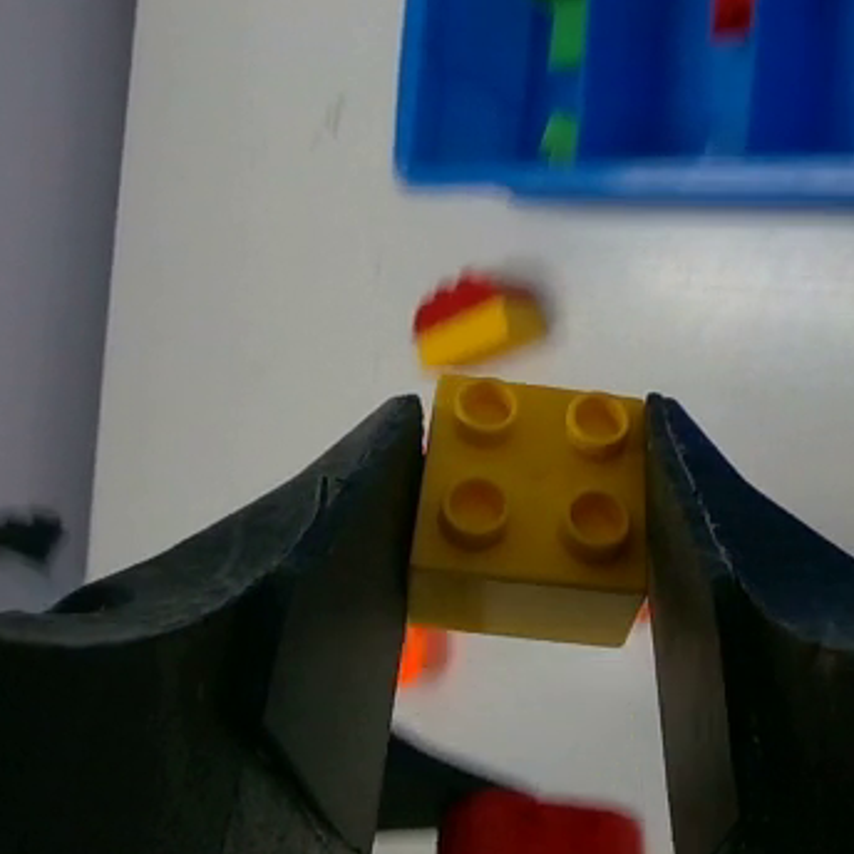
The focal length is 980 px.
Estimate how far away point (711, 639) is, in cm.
7.1
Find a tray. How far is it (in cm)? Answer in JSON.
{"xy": [820, 172], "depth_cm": 34.0}
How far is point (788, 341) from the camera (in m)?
0.435
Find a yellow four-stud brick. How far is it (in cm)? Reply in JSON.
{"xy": [527, 510], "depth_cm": 13.0}
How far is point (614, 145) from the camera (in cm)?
44.8
